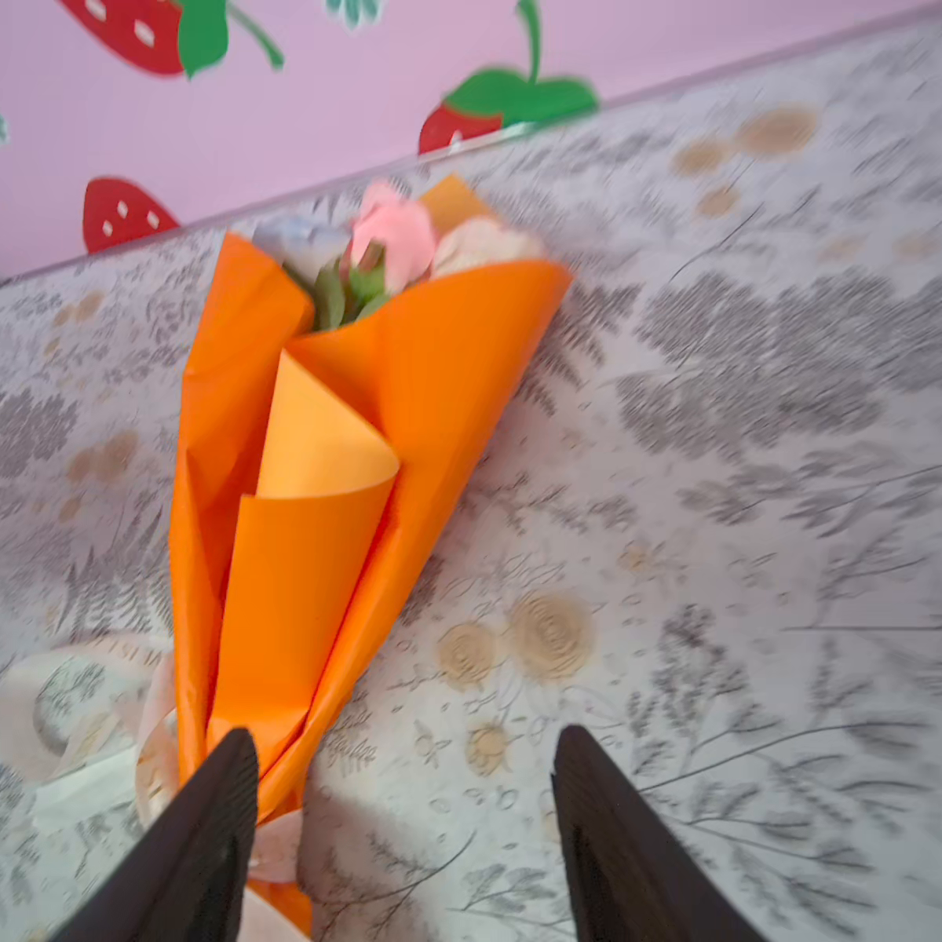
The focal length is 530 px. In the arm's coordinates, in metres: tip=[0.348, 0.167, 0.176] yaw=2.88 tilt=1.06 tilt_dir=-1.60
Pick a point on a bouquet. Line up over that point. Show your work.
Bouquet: pixel (370, 335)
Spot straight below the gripper: (546, 784)
Error right in the picture ≈ -0.048 m
Error up in the picture ≈ 0.182 m
Picture right, in the arm's axes = (cos(yaw), sin(yaw)) = (cos(2.88), sin(2.88)) = (-0.966, 0.259)
Picture up, in the arm's axes = (-sin(yaw), cos(yaw)) = (-0.259, -0.966)
Move = error right × picture right + error up × picture up = -0.048 × (-0.966, 0.259) + 0.182 × (-0.259, -0.966) = (-0.001, -0.188) m
Goal = tip + move = (0.348, 0.167) + (-0.001, -0.188) = (0.347, -0.021) m
Distance to move = √((-0.001)² + (-0.188)²) = 0.188 m
Lined up before moving (within 0.02 m)? 0.188 ≥ 0.02, so no
